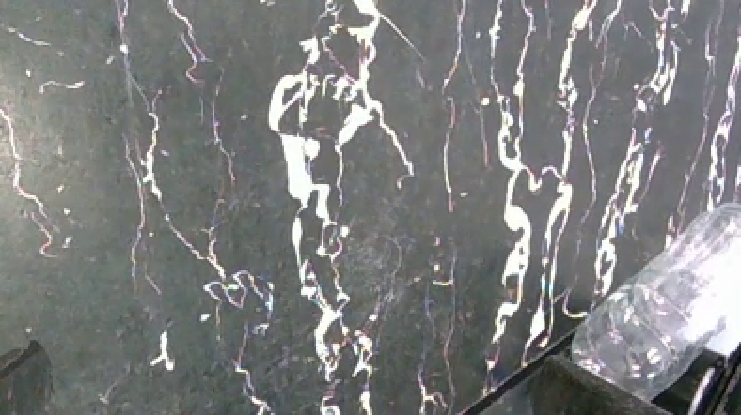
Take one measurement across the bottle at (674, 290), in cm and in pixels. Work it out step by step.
Physical size ≈ 6.1 cm
Opposite edges: (648, 264), (715, 332)
Apparent size = sqrt((715 - 648)^2 + (332 - 264)^2) = 95 px
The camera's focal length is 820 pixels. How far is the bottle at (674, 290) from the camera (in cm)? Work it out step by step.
Distance from the camera = focal length * physical size / apparent size = 820 * 6.1 / 95 = 52.7 cm
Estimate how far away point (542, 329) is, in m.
0.48
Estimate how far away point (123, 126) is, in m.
0.24
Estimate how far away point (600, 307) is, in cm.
52.3
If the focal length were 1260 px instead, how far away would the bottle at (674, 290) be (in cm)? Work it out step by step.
Distance from the camera = focal length * physical size / apparent size = 1260 * 6.1 / 95 = 80.9 cm
